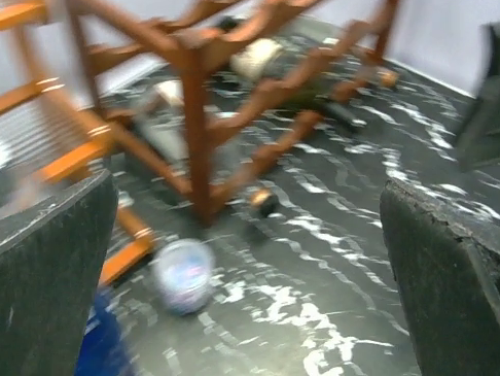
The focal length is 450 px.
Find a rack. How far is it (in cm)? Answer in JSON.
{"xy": [197, 50], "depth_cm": 37.4}
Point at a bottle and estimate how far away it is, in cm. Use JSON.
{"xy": [161, 128], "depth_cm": 62.5}
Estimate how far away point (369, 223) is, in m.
0.566
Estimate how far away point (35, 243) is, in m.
0.097
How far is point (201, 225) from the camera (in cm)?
55.5
